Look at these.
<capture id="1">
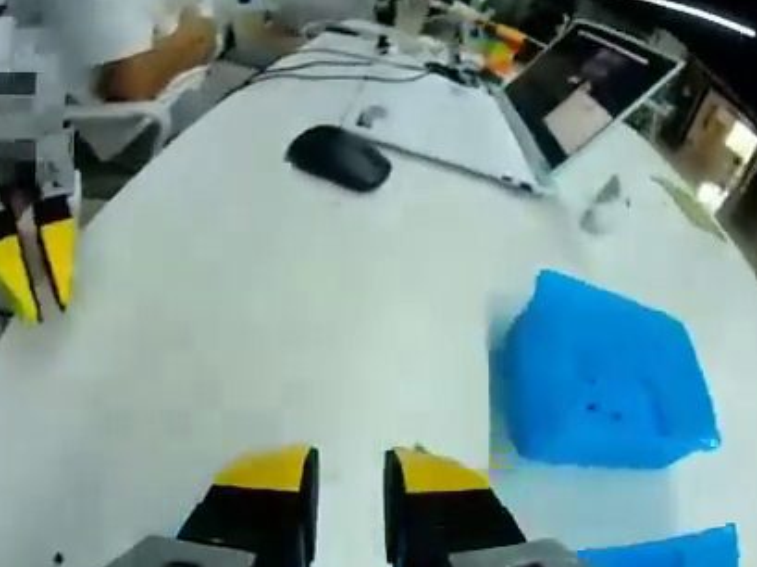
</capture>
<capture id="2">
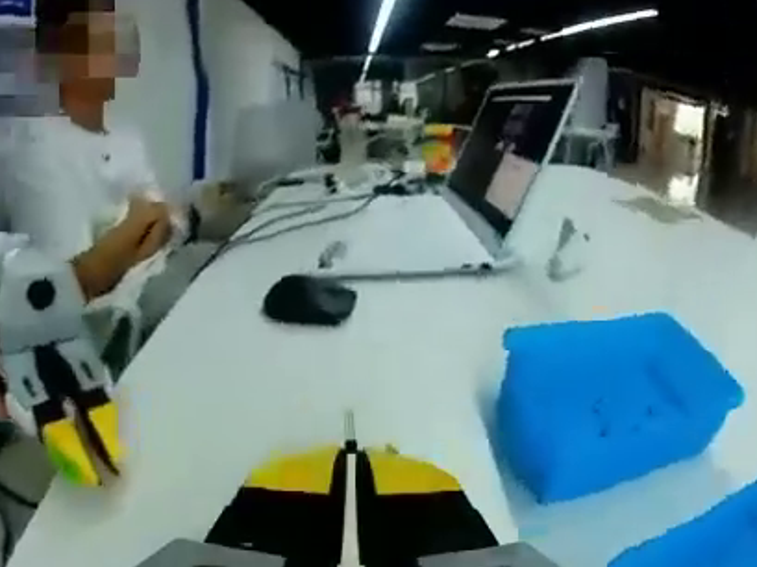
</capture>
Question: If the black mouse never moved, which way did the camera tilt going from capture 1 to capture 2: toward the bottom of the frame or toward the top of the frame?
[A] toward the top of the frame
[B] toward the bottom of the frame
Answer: A

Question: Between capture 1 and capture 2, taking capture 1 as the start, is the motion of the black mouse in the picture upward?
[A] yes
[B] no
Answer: B

